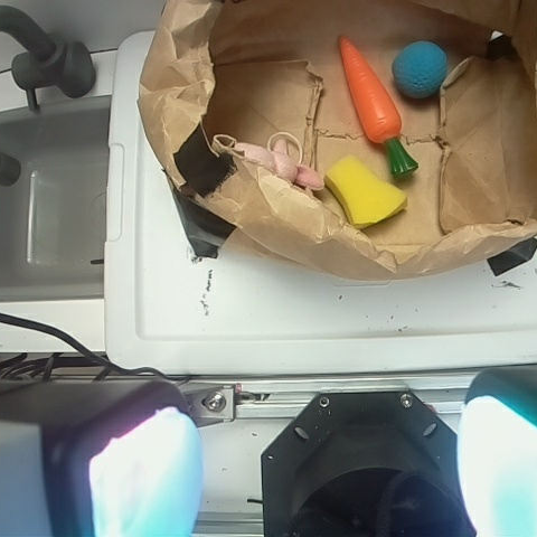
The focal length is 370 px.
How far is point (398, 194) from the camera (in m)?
0.27
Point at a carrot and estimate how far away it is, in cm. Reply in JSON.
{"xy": [371, 99], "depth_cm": 27.8}
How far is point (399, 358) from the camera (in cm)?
28.7
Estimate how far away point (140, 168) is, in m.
0.30
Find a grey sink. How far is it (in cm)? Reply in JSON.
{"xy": [41, 214], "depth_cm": 36.0}
